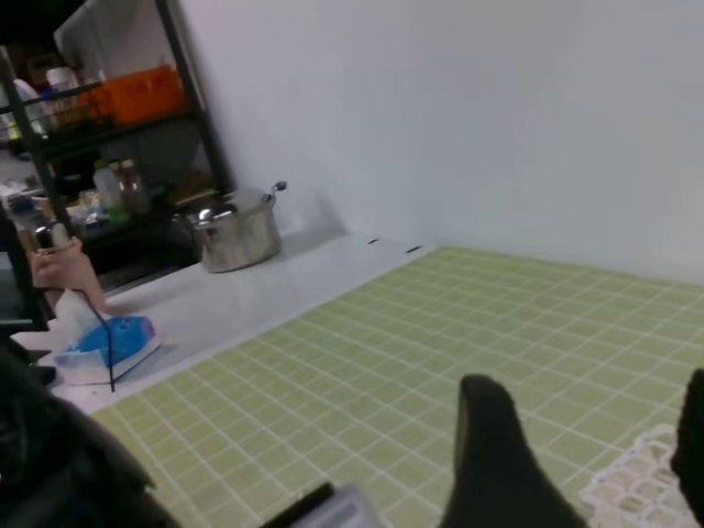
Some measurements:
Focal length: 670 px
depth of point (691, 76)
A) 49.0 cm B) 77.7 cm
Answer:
B)
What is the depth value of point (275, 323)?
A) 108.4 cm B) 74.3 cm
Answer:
A)
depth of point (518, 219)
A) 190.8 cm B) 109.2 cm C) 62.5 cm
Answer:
B)
